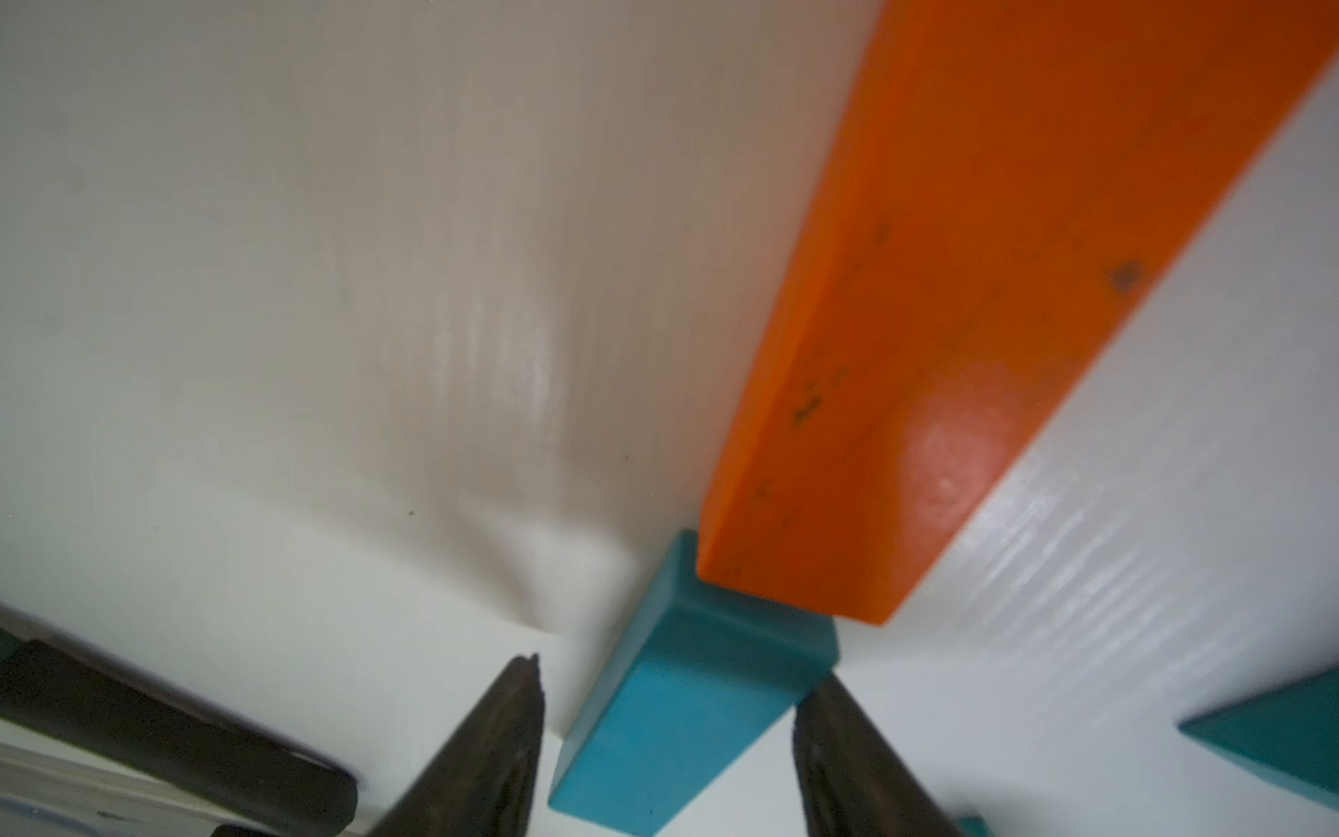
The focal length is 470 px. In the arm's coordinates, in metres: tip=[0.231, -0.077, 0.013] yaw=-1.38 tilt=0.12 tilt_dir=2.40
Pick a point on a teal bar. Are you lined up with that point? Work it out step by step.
Teal bar: pixel (690, 726)
Going straight down, the gripper lands at: (668, 680)
Error right in the picture ≈ 0.005 m
Error up in the picture ≈ -0.002 m
Picture right, in the arm's axes = (cos(yaw), sin(yaw)) = (cos(-1.38), sin(-1.38)) = (0.190, -0.982)
Picture up, in the arm's axes = (-sin(yaw), cos(yaw)) = (0.982, 0.190)
Move = error right × picture right + error up × picture up = 0.005 × (0.190, -0.982) + (-0.002) × (0.982, 0.190) = (-0.001, -0.005) m
New position = tip + move = (0.231, -0.077) + (-0.001, -0.005) = (0.230, -0.082) m
Distance to move = √((-0.001)² + (-0.005)²) = 0.005 m
Lined up (within 0.02 m)? 0.005 < 0.02, so yes
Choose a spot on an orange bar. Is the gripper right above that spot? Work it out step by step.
Orange bar: pixel (942, 325)
Going straight down, the gripper lands at: (668, 680)
Error right in the picture ≈ 0.028 m
Error up in the picture ≈ 0.076 m
Picture right, in the arm's axes = (cos(yaw), sin(yaw)) = (cos(-1.38), sin(-1.38)) = (0.190, -0.982)
Picture up, in the arm's axes = (-sin(yaw), cos(yaw)) = (0.982, 0.190)
Move = error right × picture right + error up × picture up = 0.028 × (0.190, -0.982) + 0.076 × (0.982, 0.190) = (0.080, -0.013) m
New position = tip + move = (0.231, -0.077) + (0.080, -0.013) = (0.311, -0.090) m
Distance to move = √(0.080² + (-0.013)²) = 0.081 m
Lined up (within 0.02 m)? 0.081 ≥ 0.02, so no
